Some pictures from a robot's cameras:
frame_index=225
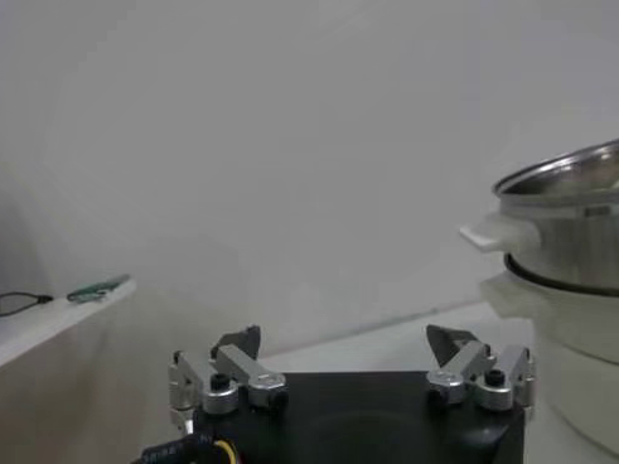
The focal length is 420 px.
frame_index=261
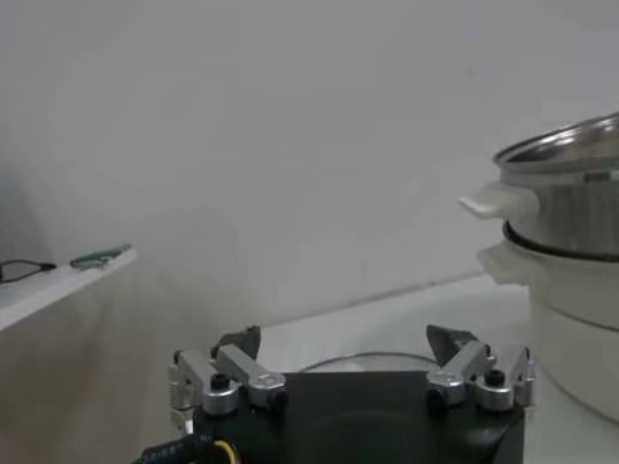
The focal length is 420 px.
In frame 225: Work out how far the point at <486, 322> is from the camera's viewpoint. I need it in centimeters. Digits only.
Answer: 60.4
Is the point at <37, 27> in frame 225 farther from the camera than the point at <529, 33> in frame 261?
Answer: yep
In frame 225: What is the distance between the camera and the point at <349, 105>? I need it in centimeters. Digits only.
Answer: 66.1
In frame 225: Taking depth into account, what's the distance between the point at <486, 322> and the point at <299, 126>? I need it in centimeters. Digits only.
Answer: 42.0
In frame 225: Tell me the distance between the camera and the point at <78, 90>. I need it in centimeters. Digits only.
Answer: 71.2
